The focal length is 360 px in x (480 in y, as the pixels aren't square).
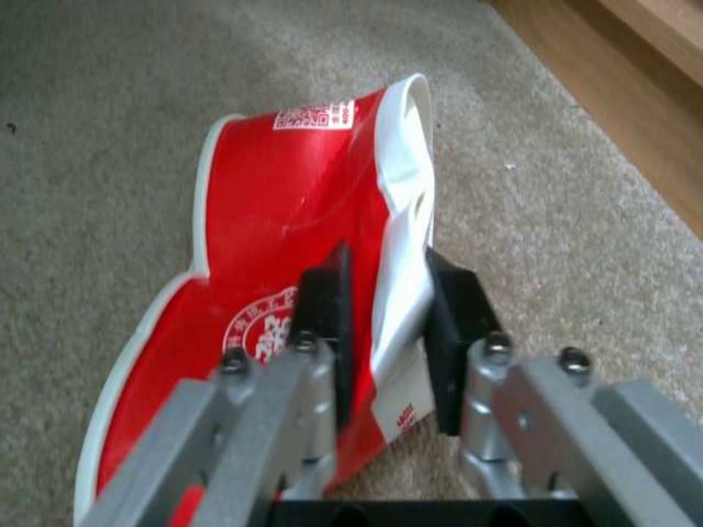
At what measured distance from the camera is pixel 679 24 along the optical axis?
0.254 meters

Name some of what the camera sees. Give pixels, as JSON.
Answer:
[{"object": "crushed red-and-white cup", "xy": [294, 213]}]
